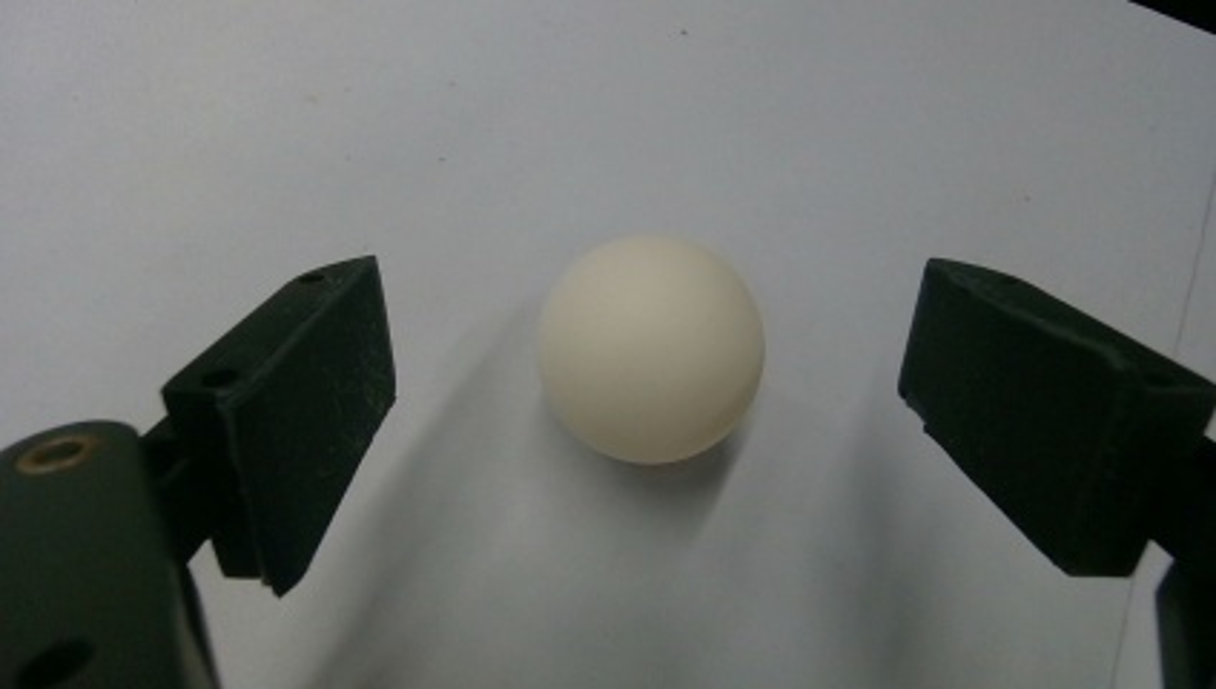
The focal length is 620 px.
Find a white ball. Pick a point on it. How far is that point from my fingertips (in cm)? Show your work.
Where the fingertips would meet: pixel (634, 317), depth ≈ 10.8 cm
White ball: pixel (652, 331), depth ≈ 9.4 cm
Ahead = object depth - fingertip depth = 9.4 - 10.8 = -1.4 cm
Right of the fingertips ≈ 0.2 cm
Down from the fingertips ≈ 0.3 cm
Straight-line distance = √(ahead² + right² + down²) = √((-1.4)² + 0.2² + 0.3²) = 1.4 cm
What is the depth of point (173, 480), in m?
0.064
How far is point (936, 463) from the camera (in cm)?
13.0
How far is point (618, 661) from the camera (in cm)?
10.6
